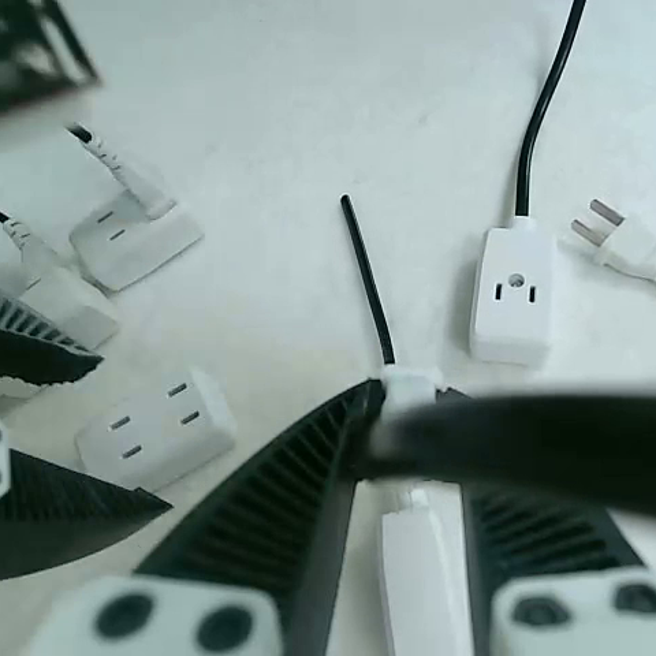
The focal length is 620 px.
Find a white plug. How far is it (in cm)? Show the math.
Pixel: (164, 431)
Opposite edges: (133, 397), (180, 475)
Size in the image = √((180 − 133)² + (475 − 397)²) = 91 px
True size ≈ 3.3 cm
Depth = focal length × true size / size in the image = 620 × 3.3 / 91 = 22.5 cm
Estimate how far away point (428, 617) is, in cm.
17.0
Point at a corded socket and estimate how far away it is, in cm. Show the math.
Pixel: (120, 245)
Opposite edges: (85, 267), (176, 205)
Size in the image = √((176 − 85)² + (267 − 205)²) = 110 px
True size ≈ 4.2 cm
Depth = focal length × true size / size in the image = 620 × 4.2 / 110 = 23.7 cm
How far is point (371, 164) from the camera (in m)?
0.272
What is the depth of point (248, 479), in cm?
10.1
